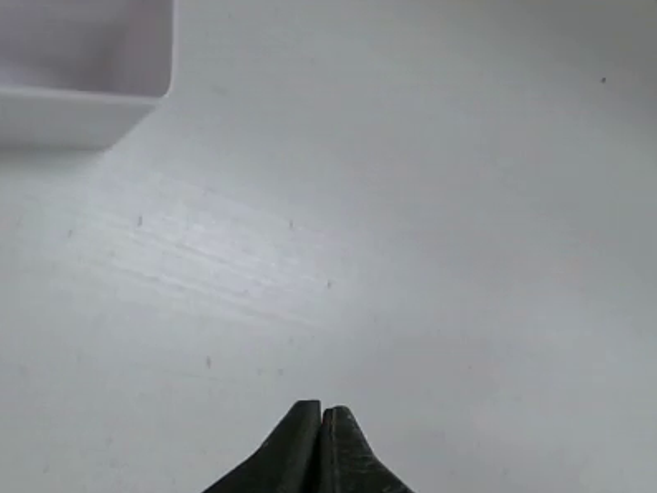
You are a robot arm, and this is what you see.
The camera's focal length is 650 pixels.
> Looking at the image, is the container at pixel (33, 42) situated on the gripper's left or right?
The answer is left.
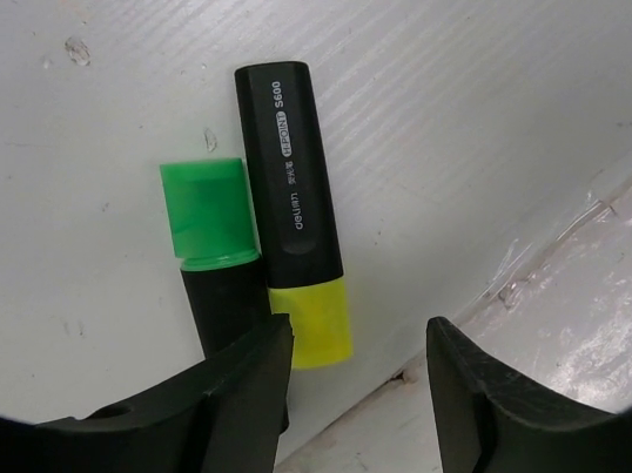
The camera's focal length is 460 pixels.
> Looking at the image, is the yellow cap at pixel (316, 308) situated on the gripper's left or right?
The answer is left.
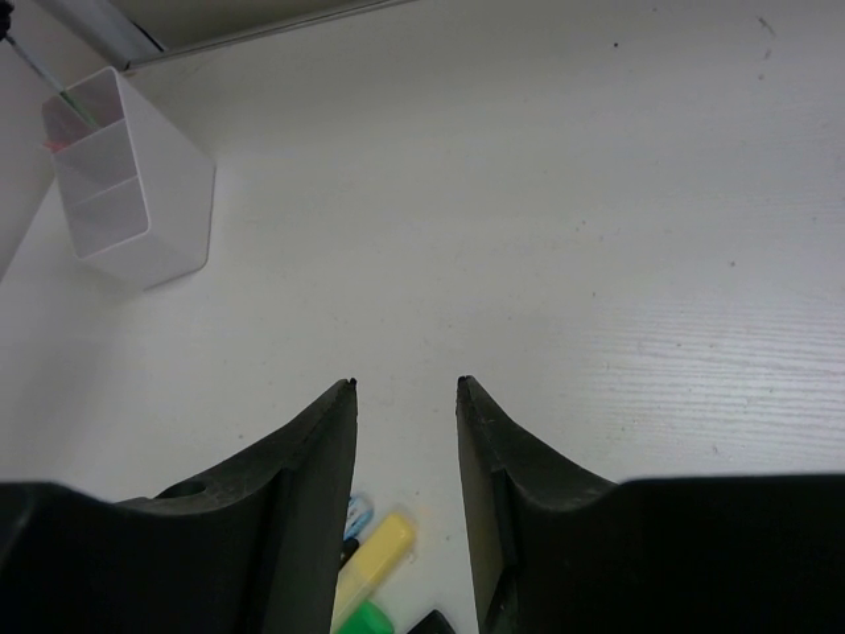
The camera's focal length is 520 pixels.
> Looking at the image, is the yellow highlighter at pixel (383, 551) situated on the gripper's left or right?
The answer is left.
